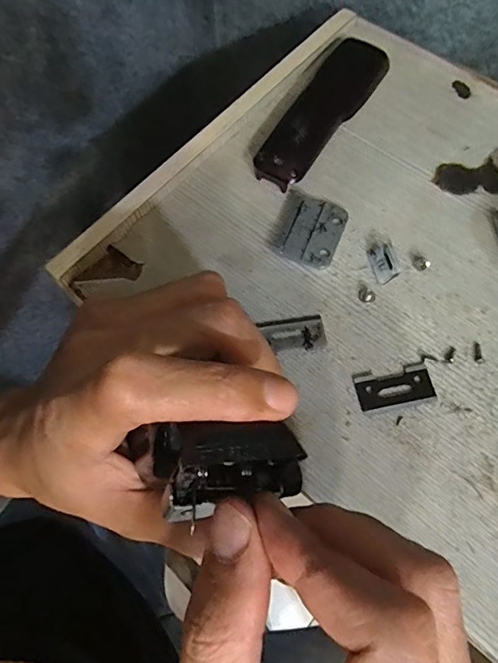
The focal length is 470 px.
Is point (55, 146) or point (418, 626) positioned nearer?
point (418, 626)

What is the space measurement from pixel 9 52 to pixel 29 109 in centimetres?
5.5

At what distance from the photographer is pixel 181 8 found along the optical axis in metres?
0.52

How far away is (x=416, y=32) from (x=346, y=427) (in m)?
0.32

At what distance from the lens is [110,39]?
482 millimetres

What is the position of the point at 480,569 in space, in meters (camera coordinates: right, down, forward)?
(0.107, 0.110, 0.216)

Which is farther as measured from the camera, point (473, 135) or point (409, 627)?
point (473, 135)

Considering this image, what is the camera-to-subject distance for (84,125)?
519 mm

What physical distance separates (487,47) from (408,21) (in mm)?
67

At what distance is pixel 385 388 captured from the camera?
9.85 inches

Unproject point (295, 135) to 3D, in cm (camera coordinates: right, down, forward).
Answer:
(3.0, -12.5, 29.6)

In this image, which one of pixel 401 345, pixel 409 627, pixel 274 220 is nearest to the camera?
pixel 409 627

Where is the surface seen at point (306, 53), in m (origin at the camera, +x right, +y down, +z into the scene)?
(0.041, -0.201, 0.334)

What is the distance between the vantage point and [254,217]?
0.972 ft

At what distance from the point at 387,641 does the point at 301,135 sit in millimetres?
273

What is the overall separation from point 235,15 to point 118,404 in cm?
50.6

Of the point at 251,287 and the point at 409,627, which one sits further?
the point at 251,287

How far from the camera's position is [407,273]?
27.5 cm

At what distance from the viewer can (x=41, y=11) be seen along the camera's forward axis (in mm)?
409

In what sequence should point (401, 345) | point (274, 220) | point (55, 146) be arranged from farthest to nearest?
point (55, 146)
point (274, 220)
point (401, 345)

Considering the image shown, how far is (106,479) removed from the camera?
6.92 inches

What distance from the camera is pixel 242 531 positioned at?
0.13 m

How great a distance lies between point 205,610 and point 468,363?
0.19 metres
